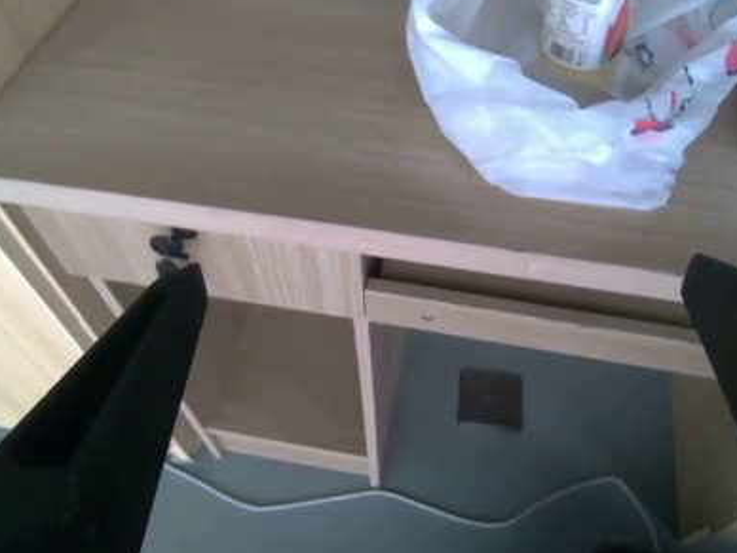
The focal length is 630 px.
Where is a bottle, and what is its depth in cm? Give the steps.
Position in the image: (593, 40)
Endpoints: (545, 15), (630, 20)
Span in the image = √((630 − 545)² + (20 − 15)²) = 85 px
Actual span ≈ 6.6 cm
Depth = focal length × actual span ÷ span in the image = 630 × 6.6 ÷ 85 = 48.9 cm
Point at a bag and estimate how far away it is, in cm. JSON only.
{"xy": [559, 151], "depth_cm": 41.2}
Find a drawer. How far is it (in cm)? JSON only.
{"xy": [272, 274], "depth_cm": 53.9}
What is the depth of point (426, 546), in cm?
101.5
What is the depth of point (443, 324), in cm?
55.6
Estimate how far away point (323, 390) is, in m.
1.02
